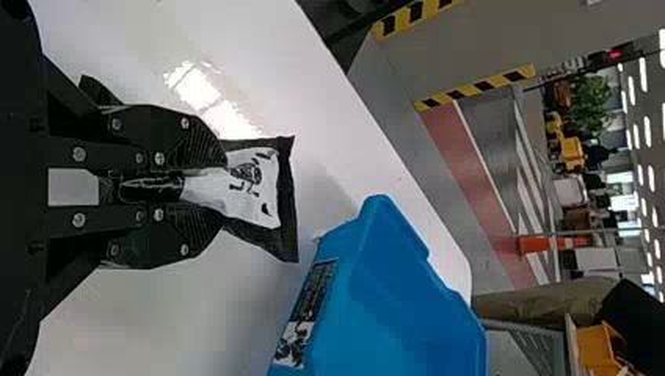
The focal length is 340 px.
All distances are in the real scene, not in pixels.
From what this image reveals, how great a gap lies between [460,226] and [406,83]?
4.371 feet

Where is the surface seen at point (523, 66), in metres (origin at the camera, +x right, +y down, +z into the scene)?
(1.175, -0.745, 2.081)

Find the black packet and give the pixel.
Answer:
(256, 188)

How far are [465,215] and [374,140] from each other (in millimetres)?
2870

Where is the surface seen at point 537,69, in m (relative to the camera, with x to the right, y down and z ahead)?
(1.254, -0.721, 2.066)

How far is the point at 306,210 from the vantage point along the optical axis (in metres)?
0.34

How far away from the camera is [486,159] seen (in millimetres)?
3992

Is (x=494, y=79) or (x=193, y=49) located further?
(x=494, y=79)

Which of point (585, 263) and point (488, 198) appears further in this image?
point (585, 263)

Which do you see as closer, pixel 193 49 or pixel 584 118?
pixel 193 49

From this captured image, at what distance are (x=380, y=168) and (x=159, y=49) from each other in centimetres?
29.8

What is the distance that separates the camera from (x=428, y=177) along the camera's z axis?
2.59 metres

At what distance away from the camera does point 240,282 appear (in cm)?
26.4

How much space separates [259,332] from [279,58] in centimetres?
25.9

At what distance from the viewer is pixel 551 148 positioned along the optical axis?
717.6cm

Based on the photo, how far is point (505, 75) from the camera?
7.078 feet

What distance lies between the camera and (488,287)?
327.8 centimetres

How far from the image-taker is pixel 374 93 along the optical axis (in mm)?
2100
